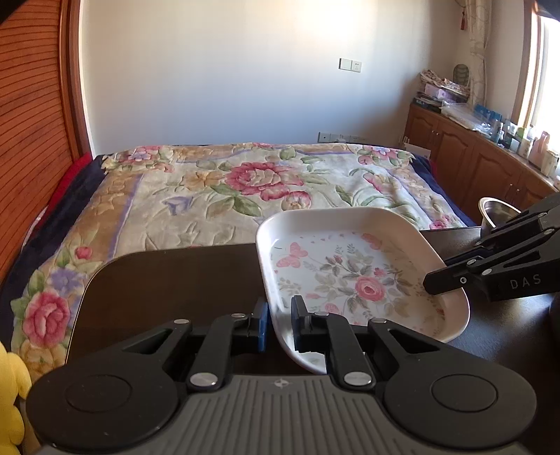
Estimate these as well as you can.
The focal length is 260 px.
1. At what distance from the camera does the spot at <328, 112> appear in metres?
The camera is 1.676 metres from the spot at <328, 112>.
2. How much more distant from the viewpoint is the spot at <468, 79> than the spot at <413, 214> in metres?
Depth difference is 0.552 metres.
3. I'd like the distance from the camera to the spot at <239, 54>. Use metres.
Somewhere near 1.316 metres.
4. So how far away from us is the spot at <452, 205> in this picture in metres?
About 0.888 metres.
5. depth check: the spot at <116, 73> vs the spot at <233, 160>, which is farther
My answer is the spot at <116, 73>.
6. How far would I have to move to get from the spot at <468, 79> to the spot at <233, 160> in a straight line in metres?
Best guess: 1.905 metres.
